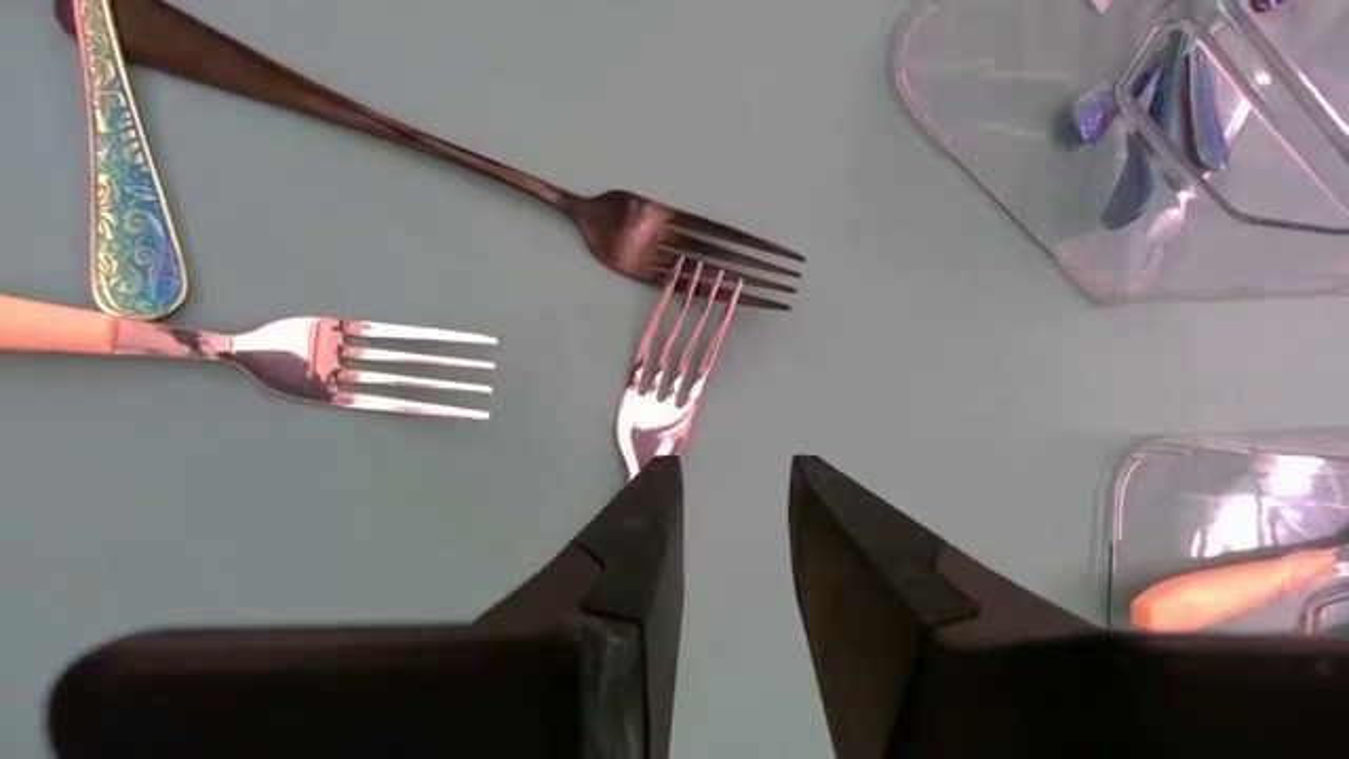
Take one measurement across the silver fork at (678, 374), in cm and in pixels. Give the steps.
True span ≈ 2.3 cm
Edges: (636, 359), (705, 384)
Span in pixels = √((705 − 636)² + (384 − 359)²) = 73 px
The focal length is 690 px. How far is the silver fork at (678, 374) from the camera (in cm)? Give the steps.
Distance = focal length × true span / span in pixels = 690 × 2.3 / 73 = 21.7 cm
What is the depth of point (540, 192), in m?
0.20
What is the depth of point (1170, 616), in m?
0.25
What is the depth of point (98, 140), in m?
0.17
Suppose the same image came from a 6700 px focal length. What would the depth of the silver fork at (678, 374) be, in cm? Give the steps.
Distance = focal length × true span / span in pixels = 6700 × 2.3 / 73 = 211.1 cm
